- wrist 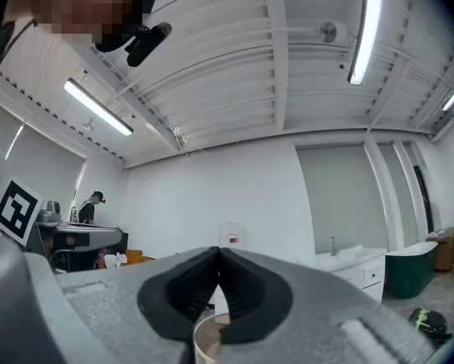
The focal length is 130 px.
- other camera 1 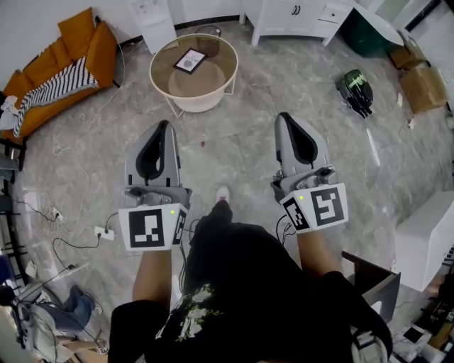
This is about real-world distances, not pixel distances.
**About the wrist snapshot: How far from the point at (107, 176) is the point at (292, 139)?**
4.34 meters

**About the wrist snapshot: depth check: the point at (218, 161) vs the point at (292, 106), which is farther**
the point at (218, 161)

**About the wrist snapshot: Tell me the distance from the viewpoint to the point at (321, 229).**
1.64 meters

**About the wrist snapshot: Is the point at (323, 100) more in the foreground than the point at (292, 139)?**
yes

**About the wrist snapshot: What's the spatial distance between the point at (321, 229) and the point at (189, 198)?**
2.23 meters

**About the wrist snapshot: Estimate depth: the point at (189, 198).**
2.20 meters

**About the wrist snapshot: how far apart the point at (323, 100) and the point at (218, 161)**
2.06 meters

